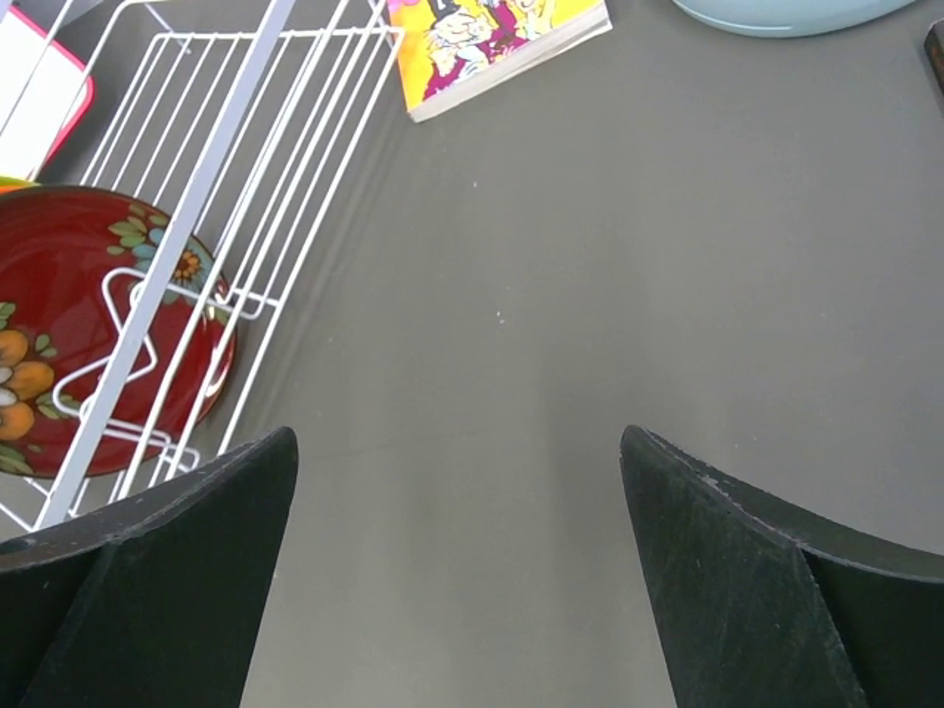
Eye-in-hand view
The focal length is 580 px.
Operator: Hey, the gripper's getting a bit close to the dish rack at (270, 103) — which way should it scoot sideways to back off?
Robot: right
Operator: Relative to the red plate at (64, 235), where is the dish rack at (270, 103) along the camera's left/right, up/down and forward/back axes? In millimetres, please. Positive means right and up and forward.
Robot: 65, 125, 126
